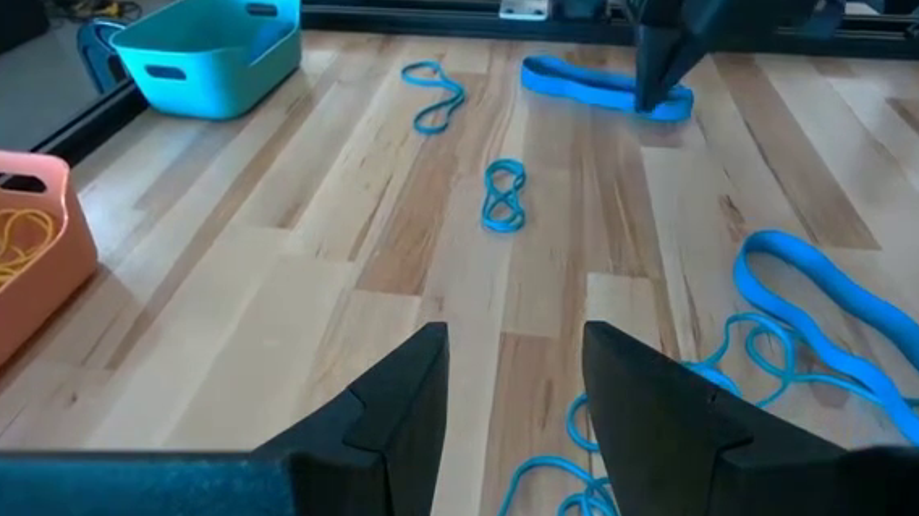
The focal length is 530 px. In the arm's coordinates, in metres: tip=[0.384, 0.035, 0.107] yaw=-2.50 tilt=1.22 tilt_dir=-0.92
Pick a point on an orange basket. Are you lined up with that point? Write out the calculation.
Orange basket: pixel (5, 319)
Spot straight below the gripper: below the picture
Error right in the picture: about -0.226 m
Error up in the picture: about 0.090 m
Picture right, in the arm's axes = (cos(yaw), sin(yaw)) = (cos(-2.50), sin(-2.50)) = (-0.801, -0.598)
Picture up, in the arm's axes = (-sin(yaw), cos(yaw)) = (0.598, -0.801)
Move = error right * picture right + error up * picture up = -0.226 * (-0.801, -0.598) + 0.090 * (0.598, -0.801) = (0.235, 0.063) m
Target = tip + move = (0.384, 0.035) + (0.235, 0.063) = (0.619, 0.098) m
Distance to move = sqrt(0.235^2 + 0.063^2) = 0.243 m
Lined up (within 0.02 m)? 0.243 >= 0.02, so no
